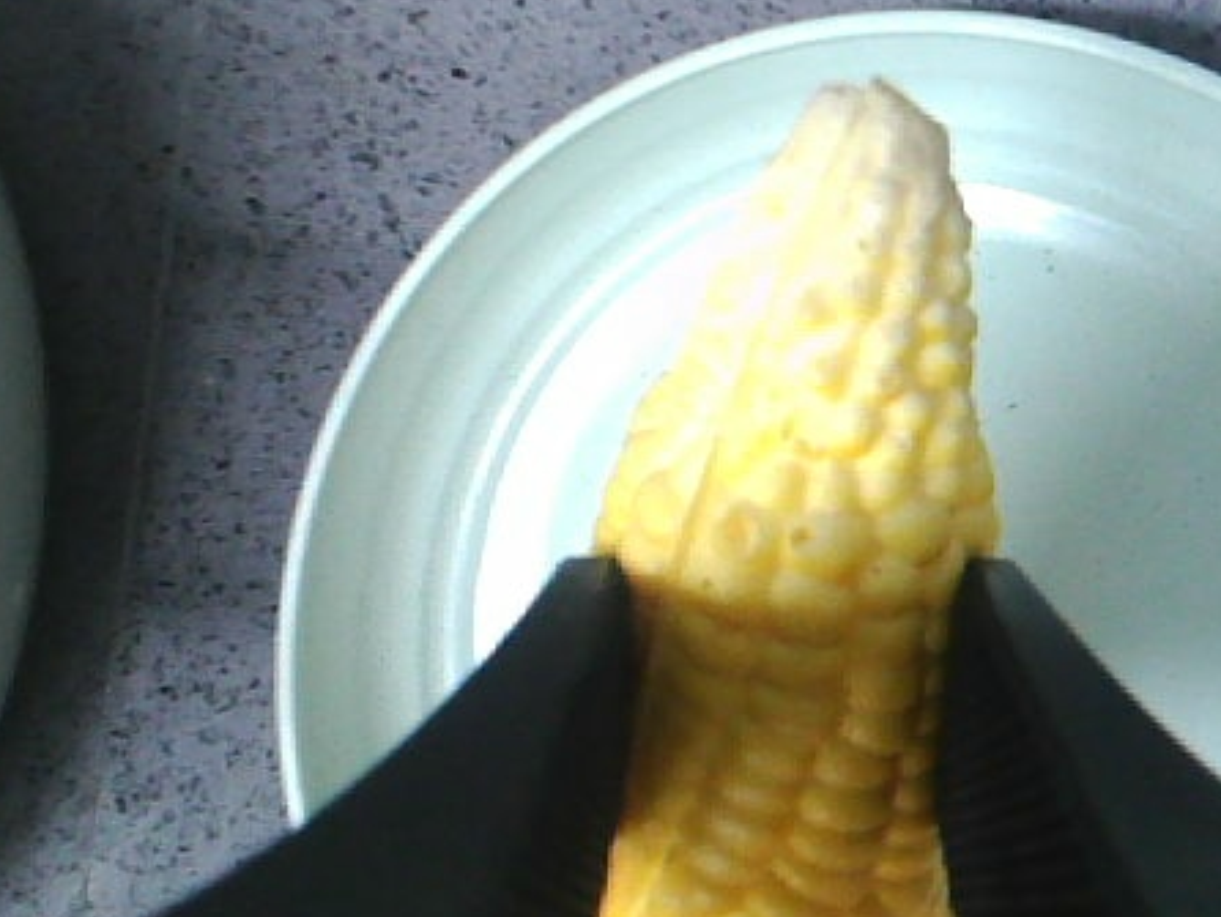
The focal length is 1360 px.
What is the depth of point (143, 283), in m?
0.27
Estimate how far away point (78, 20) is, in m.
0.28
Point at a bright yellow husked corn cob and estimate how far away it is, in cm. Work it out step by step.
Location: (798, 513)
Edge pixels: (597, 546), (964, 560)
Span in the image = √((964 − 597)² + (560 − 546)²) = 367 px
Physical span ≈ 3.2 cm
Depth = focal length × physical span / span in the image = 1360 × 3.2 / 367 = 11.9 cm
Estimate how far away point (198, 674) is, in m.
0.27
